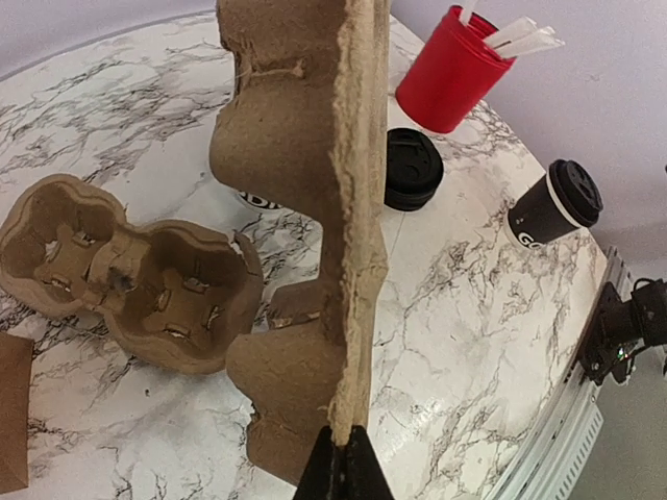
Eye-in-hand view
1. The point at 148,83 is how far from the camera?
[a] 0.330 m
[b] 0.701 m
[a] 0.330 m
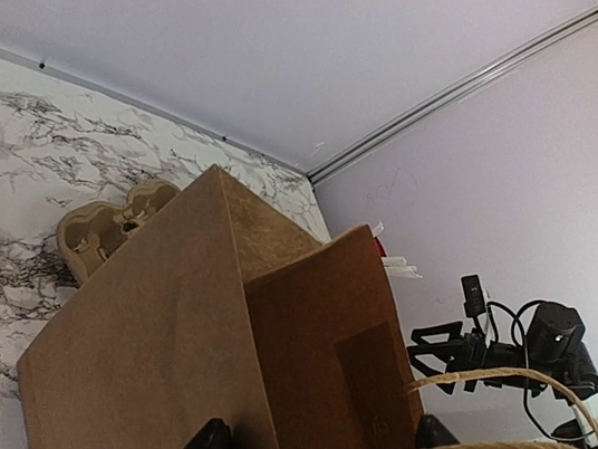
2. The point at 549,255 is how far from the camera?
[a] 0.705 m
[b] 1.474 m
[a] 0.705 m
